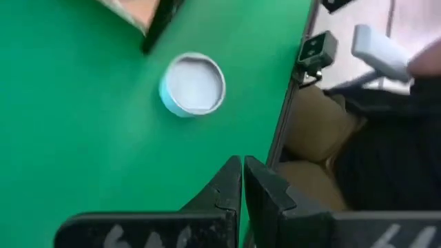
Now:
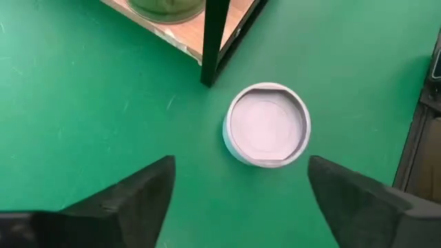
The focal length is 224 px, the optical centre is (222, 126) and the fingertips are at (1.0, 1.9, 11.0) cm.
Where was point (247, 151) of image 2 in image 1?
[182, 103]
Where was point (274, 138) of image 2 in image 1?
[201, 94]
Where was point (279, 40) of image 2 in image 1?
[201, 21]
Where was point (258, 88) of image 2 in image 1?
[190, 57]
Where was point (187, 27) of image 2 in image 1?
[133, 3]
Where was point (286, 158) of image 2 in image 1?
[209, 108]
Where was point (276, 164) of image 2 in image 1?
[202, 113]
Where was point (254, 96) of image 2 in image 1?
[186, 63]
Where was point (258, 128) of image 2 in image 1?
[189, 87]
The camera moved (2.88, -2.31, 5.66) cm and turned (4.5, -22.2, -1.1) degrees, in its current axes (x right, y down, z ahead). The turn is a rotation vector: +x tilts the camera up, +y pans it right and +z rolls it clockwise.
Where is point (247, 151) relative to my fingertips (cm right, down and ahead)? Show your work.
Same point in image 1: (182, 103)
Lens distortion: small
Without the rotation = (182, 103) rotated by (-4.5, 22.2, 1.1) degrees = (270, 121)
Disparity in y = 121 - 151 = -30 px
Pixels from centre = 121 - 126 = -5 px
Depth = (focal length · move down - pixels from centre · move ahead) / disparity = (224 · (-2.31) - (-5) · 5.66) / (-30) = (-517.44 - (-28.3)) / (-30) = -489.14 / (-30) = 16.3 cm
Right of the camera = (x - centre x) · depth / focal length = (247 - 222) · 16.3 / 224 = 1.8 cm
Down from the camera = (y - centre y) · depth / focal length = (151 - 126) · 16.3 / 224 = 1.8 cm
From the fingertips = (right, down, depth) - fingertips = (1.8, 1.8, 16.3) - (1.0, 1.9, 11.0) = (0.8, -0.1, 5.3) cm
Would the fingertips close on that exact spot? no
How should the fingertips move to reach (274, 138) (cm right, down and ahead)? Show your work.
Same point in image 1: (201, 94)
Lens distortion: small
Without the rotation = (201, 94) rotated by (-4.5, 22.2, 1.1) degrees = (290, 112)
Disparity in y = 112 - 138 = -26 px
Pixels from centre = 112 - 126 = -14 px
Depth = (focal length · move down - pixels from centre · move ahead) / disparity = (224 · (-2.31) - (-14) · 5.66) / (-26) = (-517.44 - (-79.24)) / (-26) = -438.2 / (-26) = 16.9 cm
Right of the camera = (x - centre x) · depth / focal length = (274 - 222) · 16.9 / 224 = 3.9 cm
Down from the camera = (y - centre y) · depth / focal length = (138 - 126) · 16.9 / 224 = 0.9 cm
From the fingertips = (right, down, depth) - fingertips = (3.9, 0.9, 16.9) - (1.0, 1.9, 11.0) = (2.9, -1.0, 5.9) cm
Would the fingertips close on that exact spot? no
